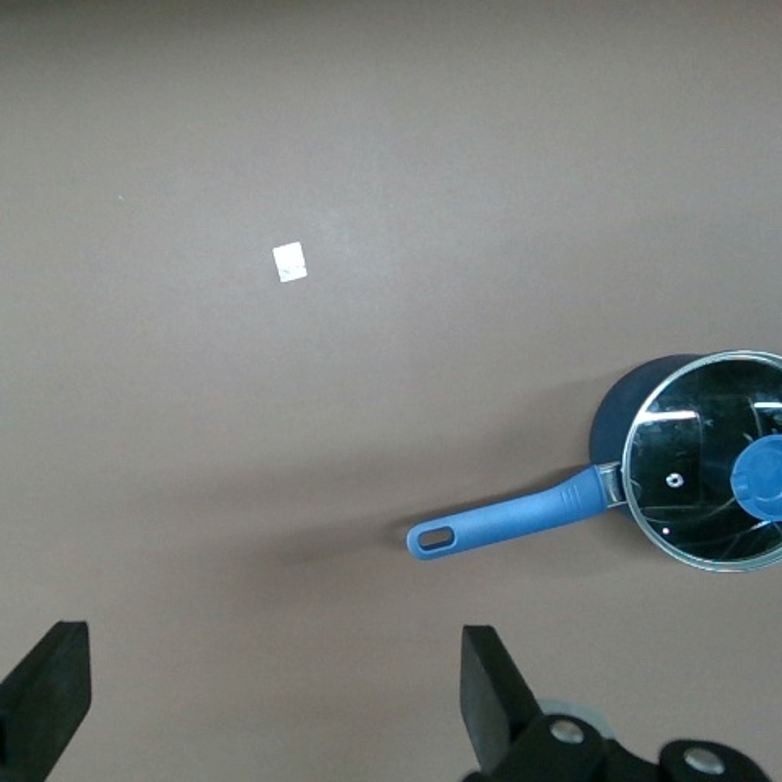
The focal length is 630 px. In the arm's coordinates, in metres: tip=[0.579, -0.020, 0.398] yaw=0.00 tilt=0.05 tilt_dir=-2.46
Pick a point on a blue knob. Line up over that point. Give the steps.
Blue knob: at (774, 481)
Going straight down, the gripper lands at: (326, 412)
Error right in the picture ≈ 0.315 m
Error up in the picture ≈ -0.036 m
Picture right, in the arm's axes = (cos(yaw), sin(yaw)) = (cos(0.00), sin(0.00)) = (1.000, 0.000)
Picture up, in the arm's axes = (-sin(yaw), cos(yaw)) = (0.000, 1.000)
Move = error right · picture right + error up · picture up = 0.315 · (1.000, 0.000) + (-0.036) · (0.000, 1.000) = (0.315, -0.036) m
Goal = tip + move = (0.579, -0.020) + (0.315, -0.036) = (0.894, -0.056) m
Length of the move = √(0.315² + (-0.036)²) = 0.317 m
Already lined up (within 0.02 m)? 0.317 ≥ 0.02, so no
